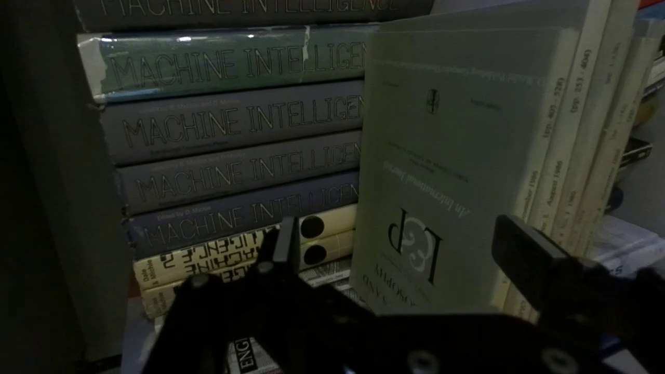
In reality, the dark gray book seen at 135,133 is 4.1 cm wide.
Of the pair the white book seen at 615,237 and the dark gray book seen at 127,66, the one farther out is the white book.
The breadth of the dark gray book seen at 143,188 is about 3.5 cm.
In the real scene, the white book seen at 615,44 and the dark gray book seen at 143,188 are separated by 28.8 cm, point to point.
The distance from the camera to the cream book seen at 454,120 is 20.2 cm.
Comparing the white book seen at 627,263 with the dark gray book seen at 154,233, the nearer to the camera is the dark gray book.
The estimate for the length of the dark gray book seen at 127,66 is 19.3 cm.
